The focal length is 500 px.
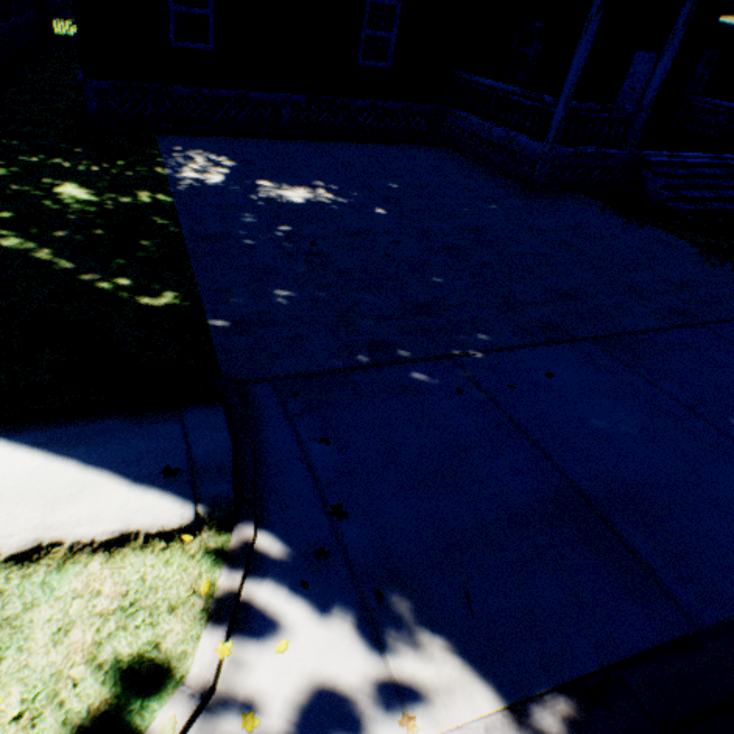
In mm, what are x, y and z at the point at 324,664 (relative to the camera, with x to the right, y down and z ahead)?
(-259, 1723, 3039)

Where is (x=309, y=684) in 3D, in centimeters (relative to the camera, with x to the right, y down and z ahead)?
(-34, 178, 295)

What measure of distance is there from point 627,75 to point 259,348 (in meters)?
18.3

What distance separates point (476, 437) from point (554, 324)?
2900 mm

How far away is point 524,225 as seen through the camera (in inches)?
401

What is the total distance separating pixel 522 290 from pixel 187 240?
5136mm

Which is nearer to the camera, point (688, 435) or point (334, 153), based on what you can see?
point (688, 435)

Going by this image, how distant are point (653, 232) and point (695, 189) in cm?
381

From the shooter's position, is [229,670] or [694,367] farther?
[694,367]

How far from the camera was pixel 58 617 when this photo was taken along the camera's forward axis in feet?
9.43

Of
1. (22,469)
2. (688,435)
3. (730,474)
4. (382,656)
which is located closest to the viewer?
(382,656)

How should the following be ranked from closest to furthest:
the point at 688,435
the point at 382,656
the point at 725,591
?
the point at 382,656 → the point at 725,591 → the point at 688,435

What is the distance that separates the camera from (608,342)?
677 centimetres

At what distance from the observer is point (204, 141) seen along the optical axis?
1199 cm

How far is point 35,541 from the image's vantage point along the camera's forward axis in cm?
319

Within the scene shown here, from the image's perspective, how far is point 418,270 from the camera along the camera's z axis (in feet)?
25.2

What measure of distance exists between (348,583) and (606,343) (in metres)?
4.93

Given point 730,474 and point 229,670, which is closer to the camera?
point 229,670

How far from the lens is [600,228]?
10.7 m

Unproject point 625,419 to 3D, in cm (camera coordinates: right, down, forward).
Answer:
(262, 52, 538)

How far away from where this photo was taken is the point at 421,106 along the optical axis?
14754mm

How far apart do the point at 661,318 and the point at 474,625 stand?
6023 millimetres

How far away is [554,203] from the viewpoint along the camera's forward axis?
38.7ft
